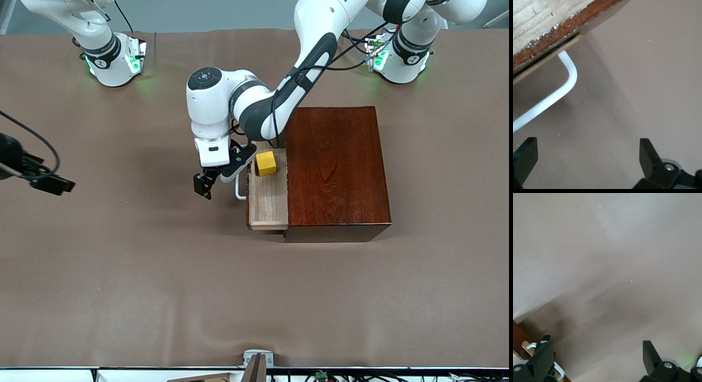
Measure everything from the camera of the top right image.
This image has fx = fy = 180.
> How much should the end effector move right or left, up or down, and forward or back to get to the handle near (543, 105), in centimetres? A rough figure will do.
left by 4; up by 4; back by 1
